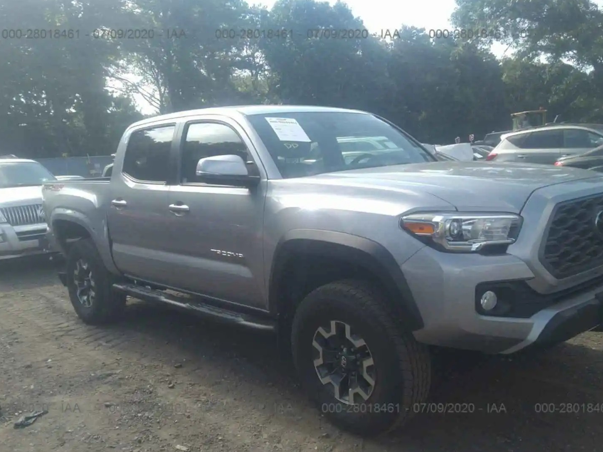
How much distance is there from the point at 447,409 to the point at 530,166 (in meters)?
1.61

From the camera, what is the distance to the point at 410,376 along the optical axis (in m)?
3.07

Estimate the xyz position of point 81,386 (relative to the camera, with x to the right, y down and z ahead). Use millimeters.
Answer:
(-1612, 1180, 4534)

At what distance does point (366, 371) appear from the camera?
329 cm

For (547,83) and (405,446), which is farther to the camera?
(547,83)

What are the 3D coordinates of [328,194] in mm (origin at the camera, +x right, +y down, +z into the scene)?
(154, -177, 3506)

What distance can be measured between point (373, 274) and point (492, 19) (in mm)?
29599

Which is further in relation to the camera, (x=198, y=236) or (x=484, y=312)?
(x=198, y=236)

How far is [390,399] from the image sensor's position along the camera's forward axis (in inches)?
124

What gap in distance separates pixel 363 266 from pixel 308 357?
750 millimetres

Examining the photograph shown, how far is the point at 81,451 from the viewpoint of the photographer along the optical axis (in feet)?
11.7

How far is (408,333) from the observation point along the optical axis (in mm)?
3124

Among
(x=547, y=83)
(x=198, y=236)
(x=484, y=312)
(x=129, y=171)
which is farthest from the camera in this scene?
(x=547, y=83)

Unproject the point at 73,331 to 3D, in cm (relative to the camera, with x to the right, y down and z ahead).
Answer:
(-219, 102, 598)

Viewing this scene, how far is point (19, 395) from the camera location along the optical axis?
446 cm

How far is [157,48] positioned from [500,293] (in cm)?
3963

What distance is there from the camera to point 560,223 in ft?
10.2

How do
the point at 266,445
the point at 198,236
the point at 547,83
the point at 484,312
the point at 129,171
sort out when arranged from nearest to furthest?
1. the point at 484,312
2. the point at 266,445
3. the point at 198,236
4. the point at 129,171
5. the point at 547,83

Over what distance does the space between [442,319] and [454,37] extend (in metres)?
38.8

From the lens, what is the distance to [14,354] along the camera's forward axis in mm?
5379

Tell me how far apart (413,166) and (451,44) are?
147ft

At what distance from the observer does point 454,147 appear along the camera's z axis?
51.6 feet
